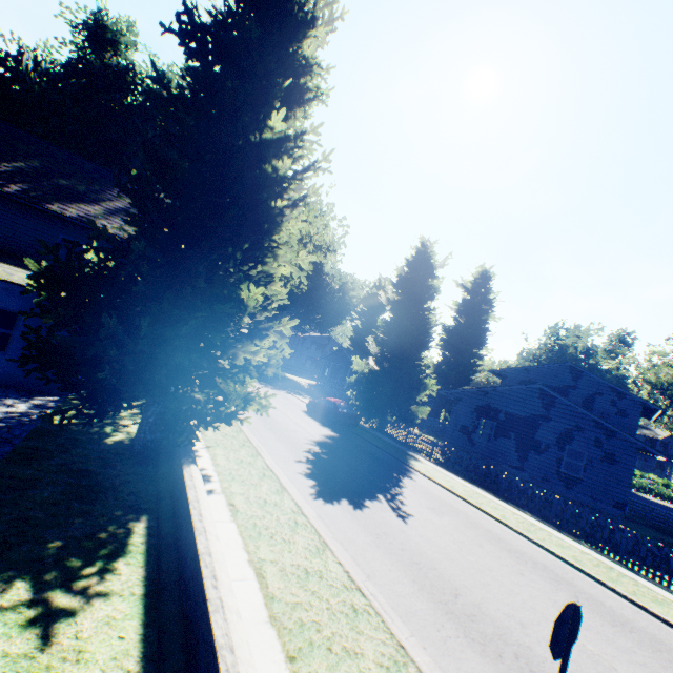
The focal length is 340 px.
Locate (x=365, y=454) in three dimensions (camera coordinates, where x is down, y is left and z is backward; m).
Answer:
(6.15, -1.50, -17.50)

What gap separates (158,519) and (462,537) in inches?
343

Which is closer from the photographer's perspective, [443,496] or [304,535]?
[304,535]

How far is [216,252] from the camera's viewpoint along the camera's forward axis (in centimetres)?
819

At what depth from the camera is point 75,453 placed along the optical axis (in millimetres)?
8273

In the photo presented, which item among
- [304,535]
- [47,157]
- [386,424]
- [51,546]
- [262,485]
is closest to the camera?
[51,546]

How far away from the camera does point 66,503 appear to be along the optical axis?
6305mm

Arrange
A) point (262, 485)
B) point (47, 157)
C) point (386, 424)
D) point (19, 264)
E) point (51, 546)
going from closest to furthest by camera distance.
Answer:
1. point (51, 546)
2. point (262, 485)
3. point (19, 264)
4. point (47, 157)
5. point (386, 424)

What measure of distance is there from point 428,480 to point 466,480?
3.44m

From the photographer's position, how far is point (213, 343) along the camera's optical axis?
921 cm

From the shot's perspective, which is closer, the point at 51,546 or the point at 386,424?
the point at 51,546

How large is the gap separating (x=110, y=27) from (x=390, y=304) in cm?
3087

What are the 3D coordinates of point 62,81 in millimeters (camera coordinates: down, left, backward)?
(-21112, 22679, -27859)

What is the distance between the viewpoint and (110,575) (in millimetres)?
4965

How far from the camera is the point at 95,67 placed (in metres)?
26.5

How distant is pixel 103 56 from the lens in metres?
28.7

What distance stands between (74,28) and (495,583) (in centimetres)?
4643

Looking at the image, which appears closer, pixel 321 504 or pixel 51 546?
pixel 51 546

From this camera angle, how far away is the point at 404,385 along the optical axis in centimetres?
2623

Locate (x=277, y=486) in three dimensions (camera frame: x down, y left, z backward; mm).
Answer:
(4349, 1724, -9766)

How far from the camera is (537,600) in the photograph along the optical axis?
8000 mm

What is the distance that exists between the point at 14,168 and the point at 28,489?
688 inches

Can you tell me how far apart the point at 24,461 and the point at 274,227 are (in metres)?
8.29
